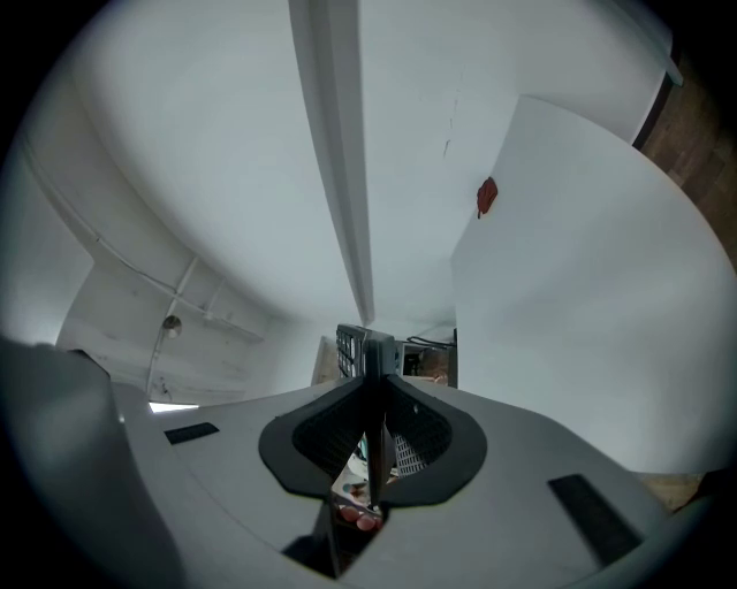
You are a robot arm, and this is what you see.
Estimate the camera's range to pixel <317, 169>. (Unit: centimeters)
51.5 centimeters
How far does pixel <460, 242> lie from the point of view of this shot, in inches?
33.8 inches
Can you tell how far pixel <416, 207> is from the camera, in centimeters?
73.2 centimeters
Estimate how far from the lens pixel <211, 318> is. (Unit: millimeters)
1250 millimeters
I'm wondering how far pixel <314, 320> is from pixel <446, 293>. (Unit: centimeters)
152.8 centimeters
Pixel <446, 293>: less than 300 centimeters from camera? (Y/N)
Y
